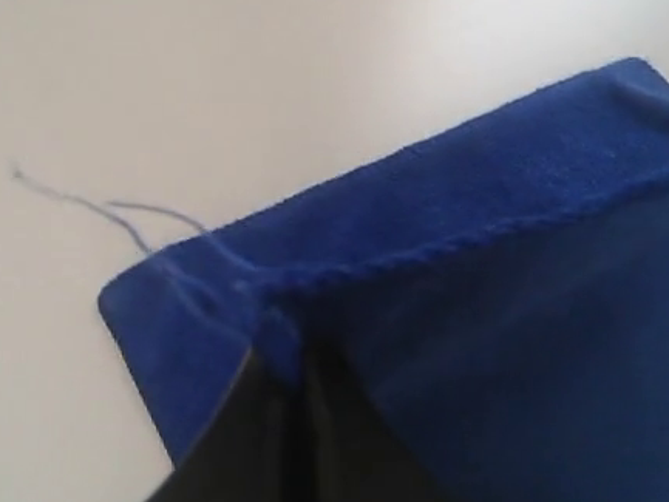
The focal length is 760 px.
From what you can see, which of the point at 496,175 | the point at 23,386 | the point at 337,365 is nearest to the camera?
the point at 337,365

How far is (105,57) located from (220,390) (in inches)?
6.44

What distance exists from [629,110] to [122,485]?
10.91 inches

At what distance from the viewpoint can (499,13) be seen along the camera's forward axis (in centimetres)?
38.6

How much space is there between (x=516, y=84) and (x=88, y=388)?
0.24m

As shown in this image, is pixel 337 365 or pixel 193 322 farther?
pixel 193 322

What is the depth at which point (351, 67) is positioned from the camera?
35.7 centimetres

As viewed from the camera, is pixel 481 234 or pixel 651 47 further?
pixel 651 47

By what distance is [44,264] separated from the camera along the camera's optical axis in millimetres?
297

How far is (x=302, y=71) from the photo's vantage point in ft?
1.15

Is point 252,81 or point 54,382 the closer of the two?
point 54,382

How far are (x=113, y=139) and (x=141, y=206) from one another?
0.115ft

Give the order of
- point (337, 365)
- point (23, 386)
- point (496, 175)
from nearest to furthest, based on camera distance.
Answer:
point (337, 365) → point (23, 386) → point (496, 175)

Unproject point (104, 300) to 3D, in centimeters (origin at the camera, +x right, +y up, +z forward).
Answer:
(-8.9, -1.9, 29.1)

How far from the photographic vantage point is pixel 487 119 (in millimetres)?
353

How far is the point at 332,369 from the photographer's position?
0.10 m

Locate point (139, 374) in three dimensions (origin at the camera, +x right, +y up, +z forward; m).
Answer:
(-0.072, -0.046, 0.282)

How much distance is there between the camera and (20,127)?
1.040ft

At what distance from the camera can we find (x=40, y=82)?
32.7 cm

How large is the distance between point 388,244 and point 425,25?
0.13 m

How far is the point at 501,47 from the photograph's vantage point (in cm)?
37.6

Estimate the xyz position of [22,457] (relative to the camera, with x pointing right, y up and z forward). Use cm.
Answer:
(-11.0, -7.3, 27.0)

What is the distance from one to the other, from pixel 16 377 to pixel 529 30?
11.28 inches
